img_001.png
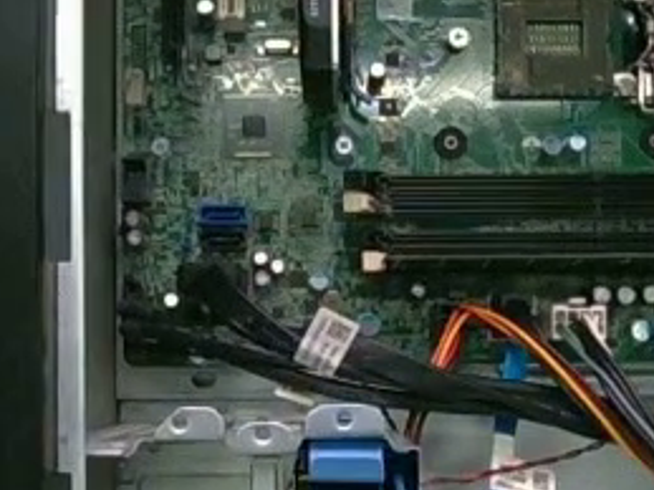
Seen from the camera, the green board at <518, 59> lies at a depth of 37.3 centimetres.
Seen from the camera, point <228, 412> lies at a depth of 36.5 centimetres.
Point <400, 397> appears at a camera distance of 30.1 centimetres.
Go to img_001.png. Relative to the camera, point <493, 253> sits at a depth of 35.2 centimetres.
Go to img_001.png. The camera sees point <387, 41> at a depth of 37.5 centimetres.
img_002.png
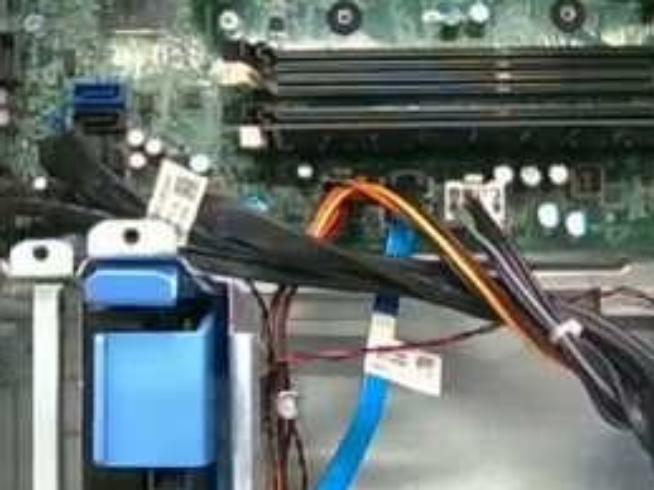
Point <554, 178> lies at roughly 32.9 centimetres from the camera.
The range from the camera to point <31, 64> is 34.6 centimetres.
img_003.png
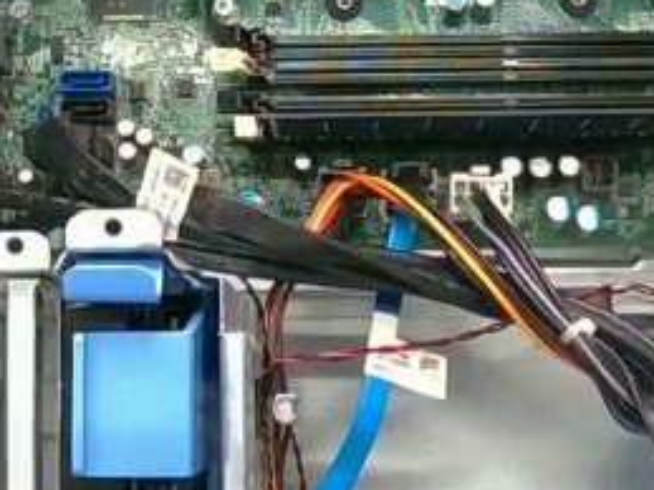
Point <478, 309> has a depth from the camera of 27.1 centimetres.
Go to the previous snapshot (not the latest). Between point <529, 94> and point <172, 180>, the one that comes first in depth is point <172, 180>.
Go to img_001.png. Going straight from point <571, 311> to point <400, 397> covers 7.6 centimetres.
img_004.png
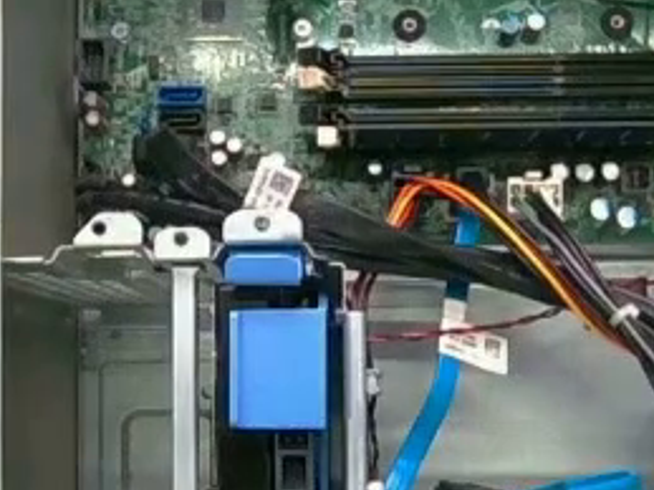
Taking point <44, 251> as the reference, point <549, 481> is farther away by 6.6 centimetres.
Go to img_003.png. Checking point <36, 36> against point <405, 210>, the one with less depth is point <405, 210>.
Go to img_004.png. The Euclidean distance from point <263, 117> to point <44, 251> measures 10.3 centimetres.
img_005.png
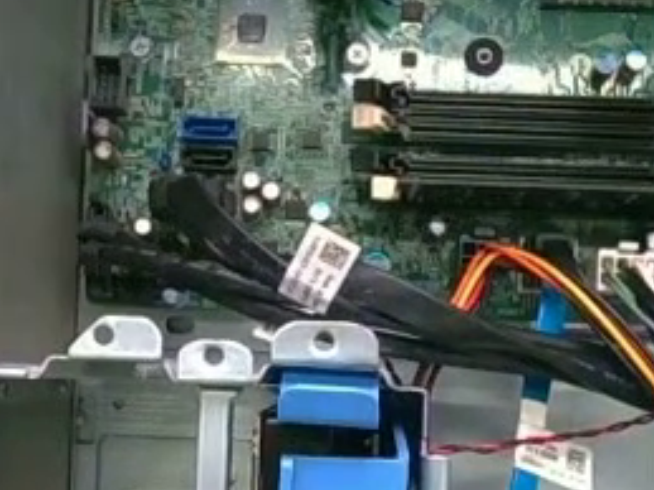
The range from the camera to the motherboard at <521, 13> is 31.5 centimetres.
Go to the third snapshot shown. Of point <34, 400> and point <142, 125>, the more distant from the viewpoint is point <142, 125>.
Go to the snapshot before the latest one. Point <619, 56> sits 36.4 centimetres from the camera.
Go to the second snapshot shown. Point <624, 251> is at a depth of 33.8 centimetres.
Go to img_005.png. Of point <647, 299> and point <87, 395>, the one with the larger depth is point <87, 395>.
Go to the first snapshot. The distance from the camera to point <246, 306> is 30.0 centimetres.
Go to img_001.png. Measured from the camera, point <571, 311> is 33.9 centimetres away.
